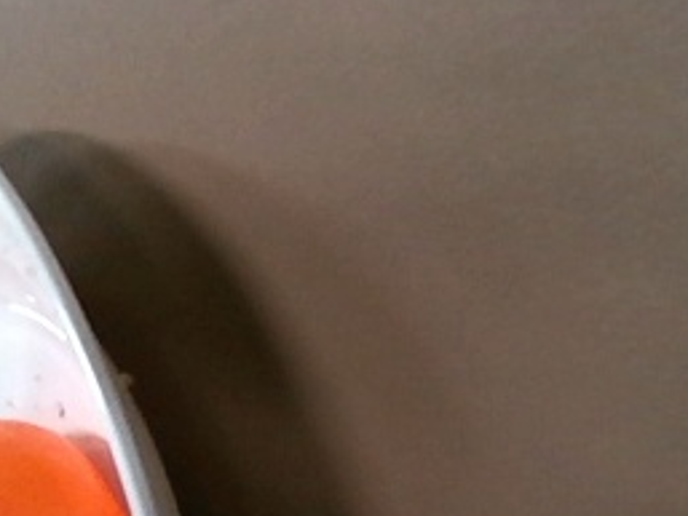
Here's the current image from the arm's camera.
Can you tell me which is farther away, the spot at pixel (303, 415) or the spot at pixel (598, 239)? spot at pixel (303, 415)
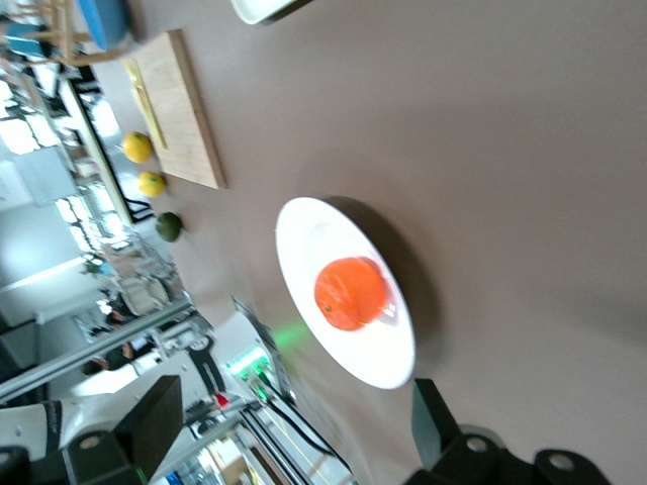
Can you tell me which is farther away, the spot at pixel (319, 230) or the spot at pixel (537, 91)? spot at pixel (319, 230)
